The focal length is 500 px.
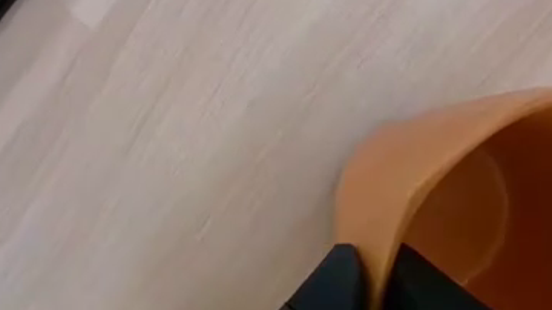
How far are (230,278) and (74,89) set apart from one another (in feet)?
0.289

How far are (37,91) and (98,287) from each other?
73mm

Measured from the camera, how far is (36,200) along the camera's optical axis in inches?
7.23

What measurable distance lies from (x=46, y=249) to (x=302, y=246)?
0.091 metres

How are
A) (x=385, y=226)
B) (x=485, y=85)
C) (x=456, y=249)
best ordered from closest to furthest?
(x=385, y=226) < (x=456, y=249) < (x=485, y=85)

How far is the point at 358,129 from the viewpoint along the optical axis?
0.620ft

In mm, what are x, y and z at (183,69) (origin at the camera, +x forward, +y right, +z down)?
(187, -33, -31)

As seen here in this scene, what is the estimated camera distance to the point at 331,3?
0.627 ft

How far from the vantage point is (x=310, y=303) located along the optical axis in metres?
0.073

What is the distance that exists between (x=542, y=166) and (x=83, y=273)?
6.33 inches

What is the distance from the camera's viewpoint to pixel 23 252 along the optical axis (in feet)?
0.599

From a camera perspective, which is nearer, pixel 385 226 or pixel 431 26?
pixel 385 226

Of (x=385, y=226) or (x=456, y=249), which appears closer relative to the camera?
(x=385, y=226)

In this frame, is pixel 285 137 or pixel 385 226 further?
pixel 285 137

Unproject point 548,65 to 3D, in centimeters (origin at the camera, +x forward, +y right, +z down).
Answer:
(19.4, 11.1, -3.7)

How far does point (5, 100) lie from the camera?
18.5 cm

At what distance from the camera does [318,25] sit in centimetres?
19.1

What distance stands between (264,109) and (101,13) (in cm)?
6.7

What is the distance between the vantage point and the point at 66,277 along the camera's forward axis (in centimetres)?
18.2

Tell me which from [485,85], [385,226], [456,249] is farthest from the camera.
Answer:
[485,85]

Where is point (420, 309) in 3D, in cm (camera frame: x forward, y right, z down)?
(7.1, 2.1, 2.3)

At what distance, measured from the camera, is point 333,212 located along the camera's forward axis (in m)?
0.186

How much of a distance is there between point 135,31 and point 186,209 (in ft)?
0.219
